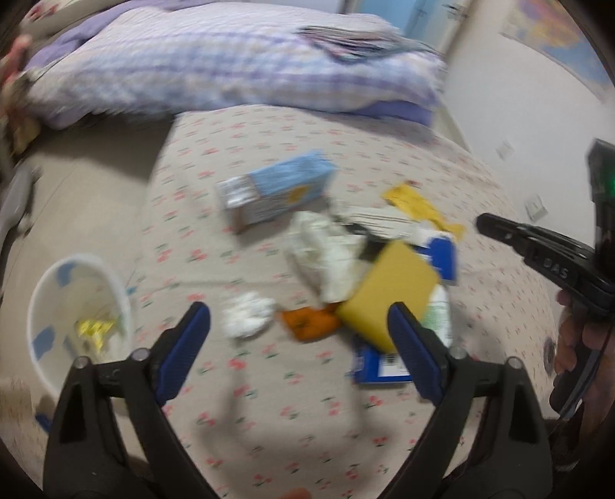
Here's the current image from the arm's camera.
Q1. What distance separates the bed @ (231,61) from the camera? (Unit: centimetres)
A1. 35.1 cm

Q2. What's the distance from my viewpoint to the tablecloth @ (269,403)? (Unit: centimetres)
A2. 16.3 cm

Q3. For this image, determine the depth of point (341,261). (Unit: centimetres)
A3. 18.4 cm

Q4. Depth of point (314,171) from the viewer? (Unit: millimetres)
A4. 228 mm

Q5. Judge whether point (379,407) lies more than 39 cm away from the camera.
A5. no

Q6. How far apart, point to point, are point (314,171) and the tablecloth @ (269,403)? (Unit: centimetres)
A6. 21.9 cm

